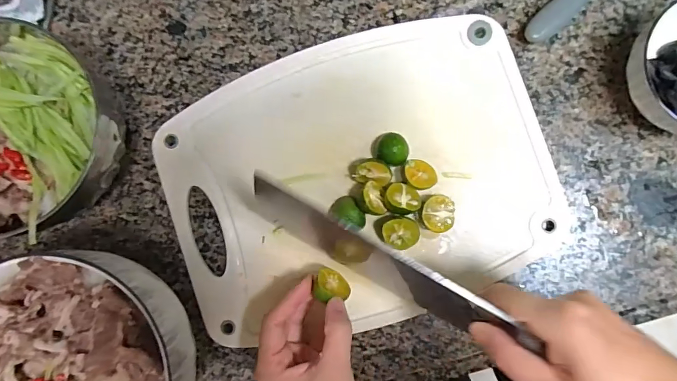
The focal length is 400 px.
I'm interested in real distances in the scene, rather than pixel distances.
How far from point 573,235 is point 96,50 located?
0.487 metres

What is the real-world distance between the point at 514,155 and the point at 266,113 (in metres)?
0.228

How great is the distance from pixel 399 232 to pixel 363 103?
0.121 m

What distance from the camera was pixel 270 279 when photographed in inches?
14.79

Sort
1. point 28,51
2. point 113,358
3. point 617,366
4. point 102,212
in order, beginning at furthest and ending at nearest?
point 102,212, point 28,51, point 113,358, point 617,366

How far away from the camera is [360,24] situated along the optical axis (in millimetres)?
383

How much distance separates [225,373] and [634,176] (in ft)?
1.367

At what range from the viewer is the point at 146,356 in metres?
0.300

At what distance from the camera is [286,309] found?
0.327m

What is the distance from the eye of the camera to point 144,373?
0.301 meters

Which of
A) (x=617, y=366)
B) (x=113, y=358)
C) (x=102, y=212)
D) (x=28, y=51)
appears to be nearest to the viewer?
(x=617, y=366)

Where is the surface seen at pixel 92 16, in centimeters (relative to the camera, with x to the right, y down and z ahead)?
(-24.2, -17.1, 40.3)

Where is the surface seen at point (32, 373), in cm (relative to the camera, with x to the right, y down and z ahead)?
(-23.4, 14.0, 31.4)

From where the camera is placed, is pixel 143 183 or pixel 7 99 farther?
pixel 143 183

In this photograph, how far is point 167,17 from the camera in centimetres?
39.9

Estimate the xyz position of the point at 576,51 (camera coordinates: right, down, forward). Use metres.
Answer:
(0.218, -0.127, 0.363)

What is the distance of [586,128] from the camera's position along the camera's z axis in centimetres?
35.9

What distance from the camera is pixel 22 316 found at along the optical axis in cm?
32.5

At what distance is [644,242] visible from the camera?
0.352 m

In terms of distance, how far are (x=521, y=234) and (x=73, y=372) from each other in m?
0.369

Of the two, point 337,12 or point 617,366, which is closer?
point 617,366

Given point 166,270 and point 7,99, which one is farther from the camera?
point 166,270

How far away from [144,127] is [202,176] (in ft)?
0.248
